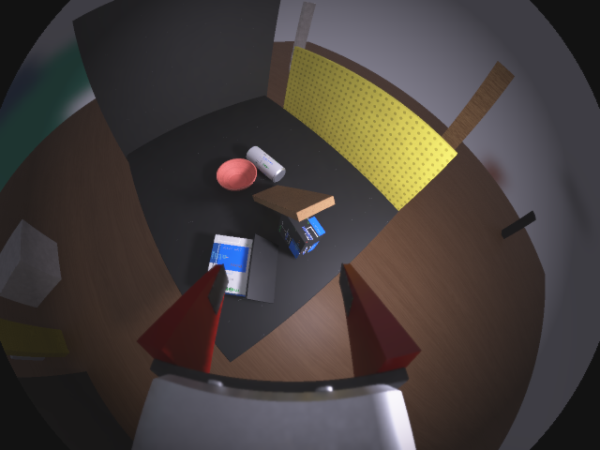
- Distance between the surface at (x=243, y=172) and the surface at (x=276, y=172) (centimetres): 11.0
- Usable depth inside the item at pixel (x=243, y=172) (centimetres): 3.7
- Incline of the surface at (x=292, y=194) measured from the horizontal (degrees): 46
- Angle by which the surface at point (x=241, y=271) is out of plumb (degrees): 90
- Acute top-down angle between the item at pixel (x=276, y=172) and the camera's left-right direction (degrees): 43
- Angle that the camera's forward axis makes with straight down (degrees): 28
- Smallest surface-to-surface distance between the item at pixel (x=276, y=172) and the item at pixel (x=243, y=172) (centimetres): 1.4
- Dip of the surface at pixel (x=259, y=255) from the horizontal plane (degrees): 43
